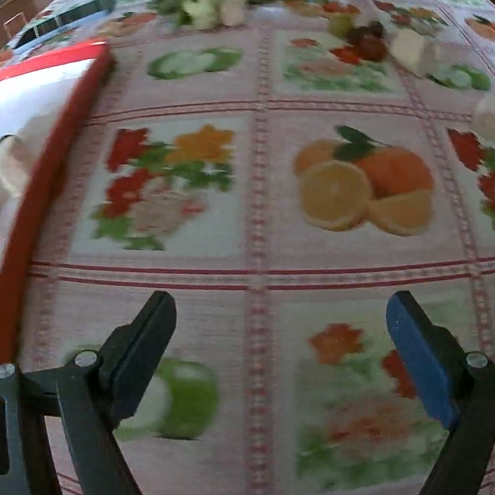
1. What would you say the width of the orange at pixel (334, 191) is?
That'd be about 4.2 centimetres.
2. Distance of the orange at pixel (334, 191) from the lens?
Depth: 17.6 centimetres.
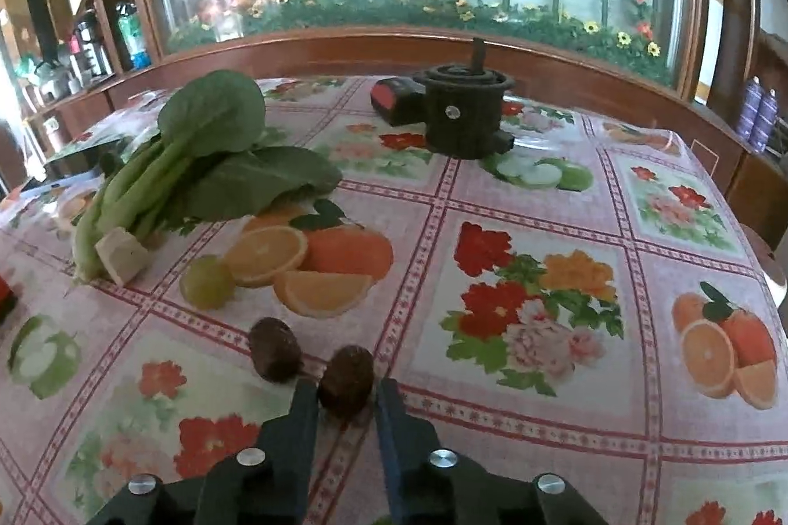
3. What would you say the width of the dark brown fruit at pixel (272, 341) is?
That'd be about 1.9 centimetres.
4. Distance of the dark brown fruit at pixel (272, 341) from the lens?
Depth: 13.3 centimetres.
